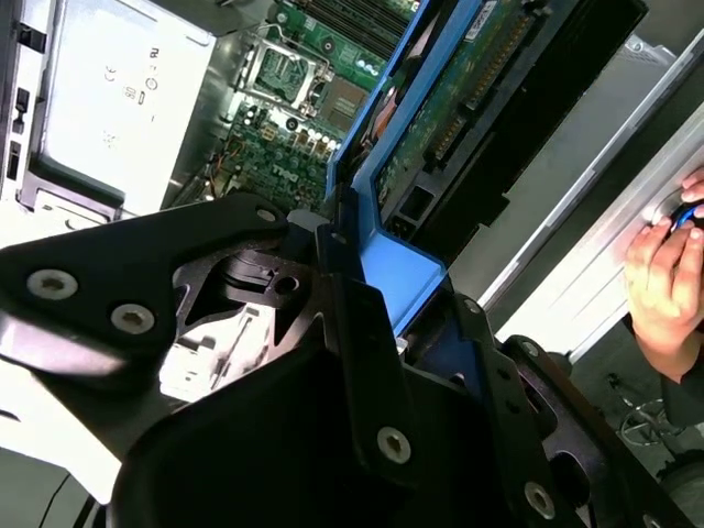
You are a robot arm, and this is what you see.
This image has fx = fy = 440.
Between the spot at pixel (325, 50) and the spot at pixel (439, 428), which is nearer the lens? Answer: spot at pixel (439, 428)
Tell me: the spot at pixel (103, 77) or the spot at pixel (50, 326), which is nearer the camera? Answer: spot at pixel (50, 326)
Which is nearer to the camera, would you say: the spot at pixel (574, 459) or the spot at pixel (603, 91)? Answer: spot at pixel (574, 459)
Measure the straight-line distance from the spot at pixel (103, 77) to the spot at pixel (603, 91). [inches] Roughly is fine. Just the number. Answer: 13
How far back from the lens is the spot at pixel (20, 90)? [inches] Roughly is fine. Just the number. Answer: 10
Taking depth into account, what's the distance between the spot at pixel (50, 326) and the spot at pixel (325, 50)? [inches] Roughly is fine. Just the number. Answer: 14
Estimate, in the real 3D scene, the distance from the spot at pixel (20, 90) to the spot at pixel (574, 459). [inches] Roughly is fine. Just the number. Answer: 12
